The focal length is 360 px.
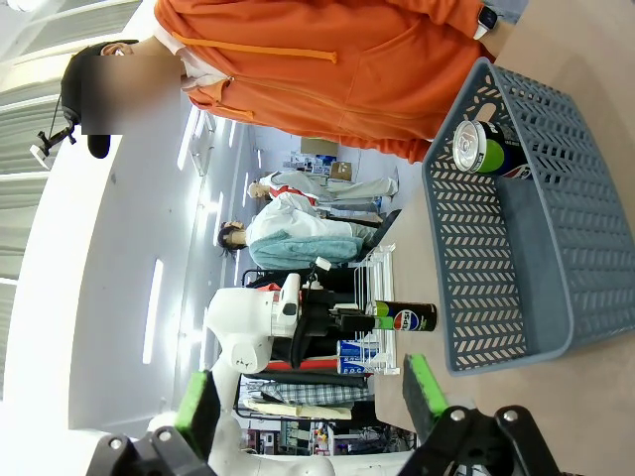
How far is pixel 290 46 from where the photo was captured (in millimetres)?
531
